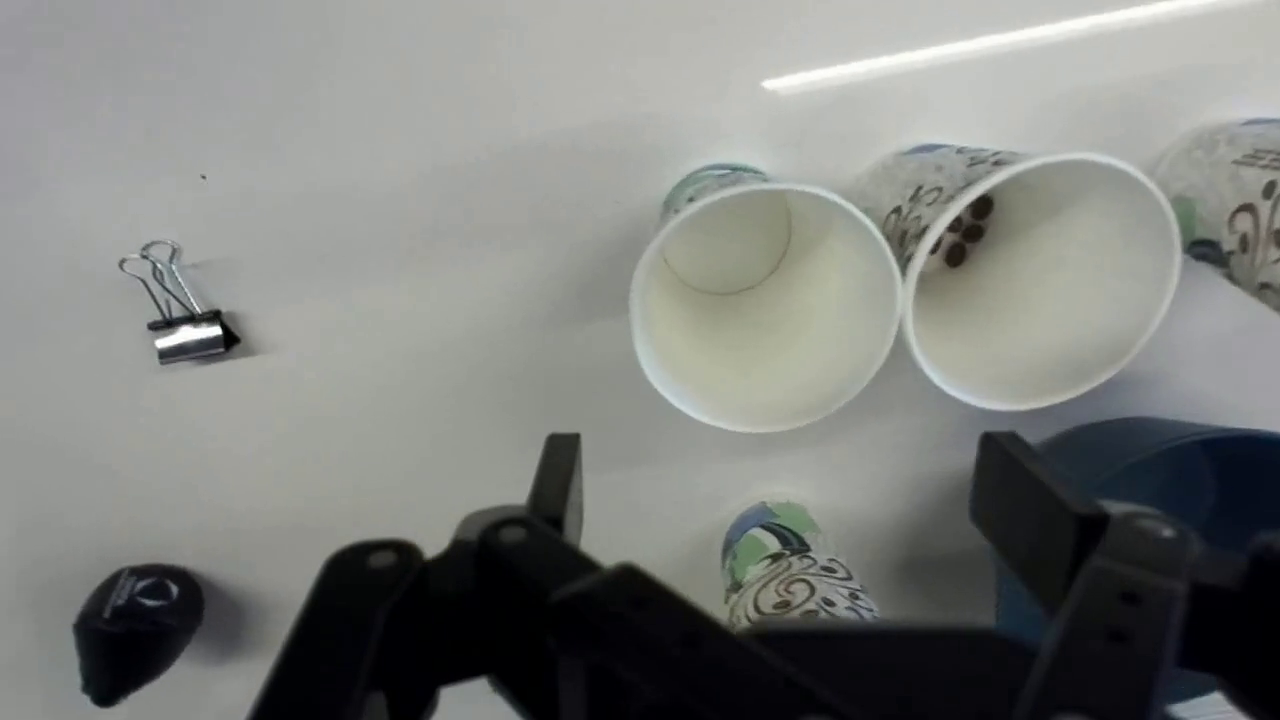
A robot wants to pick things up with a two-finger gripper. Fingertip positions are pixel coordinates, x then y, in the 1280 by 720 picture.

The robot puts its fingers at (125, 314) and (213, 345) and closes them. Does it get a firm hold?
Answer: No

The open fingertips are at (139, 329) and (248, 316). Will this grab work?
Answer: Yes

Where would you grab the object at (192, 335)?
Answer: [[177, 282], [212, 371]]

